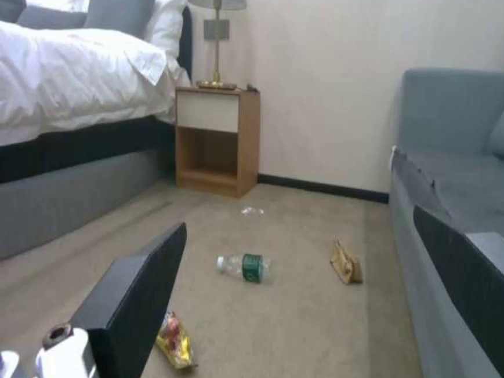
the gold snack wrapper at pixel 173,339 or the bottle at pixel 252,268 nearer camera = gold snack wrapper
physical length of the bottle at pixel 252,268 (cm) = 17.1
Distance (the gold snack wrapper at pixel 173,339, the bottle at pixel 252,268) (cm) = 29.3
